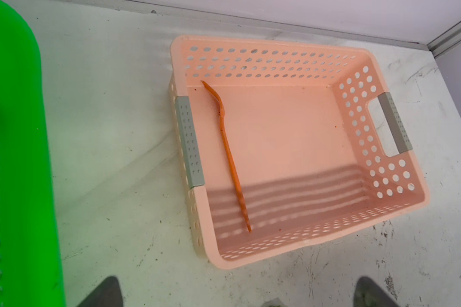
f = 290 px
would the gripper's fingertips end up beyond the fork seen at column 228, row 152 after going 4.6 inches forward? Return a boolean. False
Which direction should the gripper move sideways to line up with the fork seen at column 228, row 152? Left
